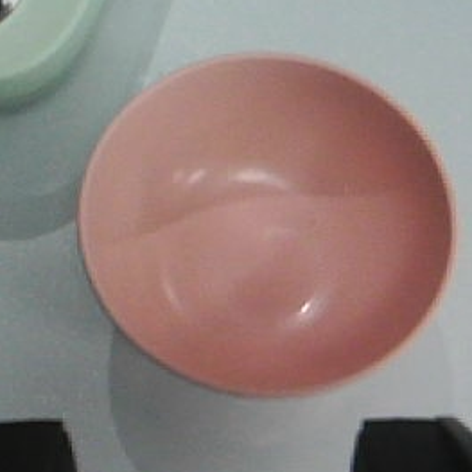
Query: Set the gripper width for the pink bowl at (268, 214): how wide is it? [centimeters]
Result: 13 cm
